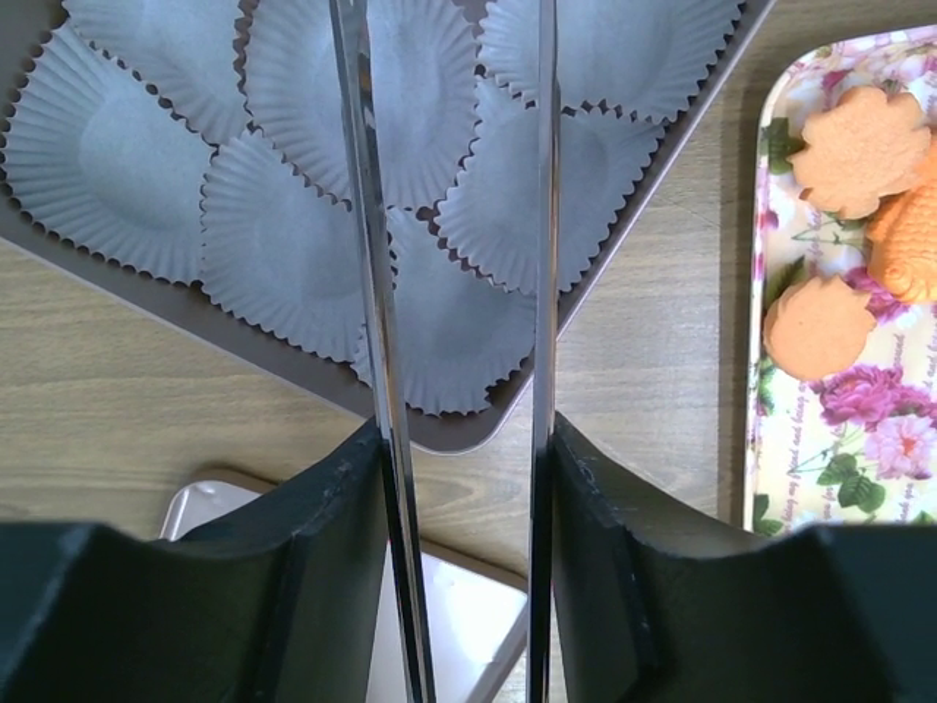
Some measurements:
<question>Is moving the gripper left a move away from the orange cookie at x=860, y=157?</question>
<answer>yes</answer>
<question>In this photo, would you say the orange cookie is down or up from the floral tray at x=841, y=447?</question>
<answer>up</answer>
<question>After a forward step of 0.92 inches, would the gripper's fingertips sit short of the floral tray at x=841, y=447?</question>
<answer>yes</answer>
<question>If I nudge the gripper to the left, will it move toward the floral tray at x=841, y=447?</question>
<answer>no</answer>
